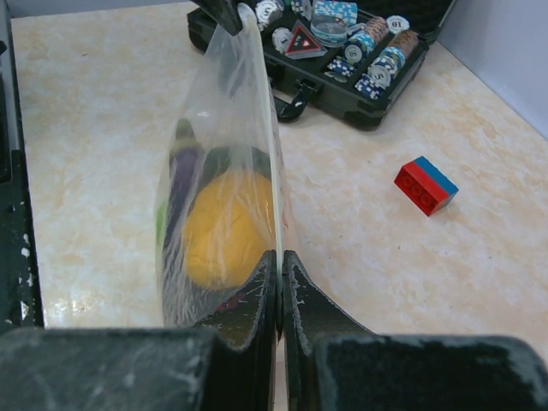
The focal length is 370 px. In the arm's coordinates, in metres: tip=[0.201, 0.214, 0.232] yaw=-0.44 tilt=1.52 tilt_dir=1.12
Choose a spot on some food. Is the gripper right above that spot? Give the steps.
Food: at (228, 227)
Spot straight below the gripper: (247, 383)
Offset right in the image: about -0.025 m
Offset up in the image: about 0.053 m
Image right, in the arm's axes = (cos(yaw), sin(yaw)) = (cos(-0.44), sin(-0.44)) = (0.905, -0.426)
Image up, in the arm's axes = (-sin(yaw), cos(yaw)) = (0.426, 0.905)
Move = offset right * image right + offset up * image up = -0.025 * (0.905, -0.426) + 0.053 * (0.426, 0.905) = (0.000, 0.059) m
New position = tip + move = (0.201, 0.214) + (0.000, 0.059) = (0.201, 0.273) m
Distance to move = sqrt(0.000^2 + 0.059^2) = 0.059 m
Lined up (within 0.02 m)? 0.059 >= 0.02, so no
